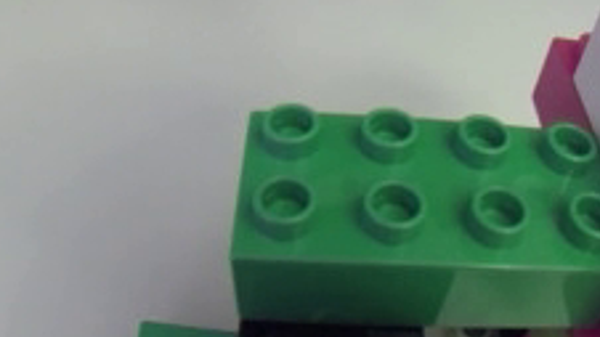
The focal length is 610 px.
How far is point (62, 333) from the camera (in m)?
0.17
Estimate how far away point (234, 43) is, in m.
0.25
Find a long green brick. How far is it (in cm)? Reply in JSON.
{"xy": [426, 213], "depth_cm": 9.4}
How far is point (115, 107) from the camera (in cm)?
22.0
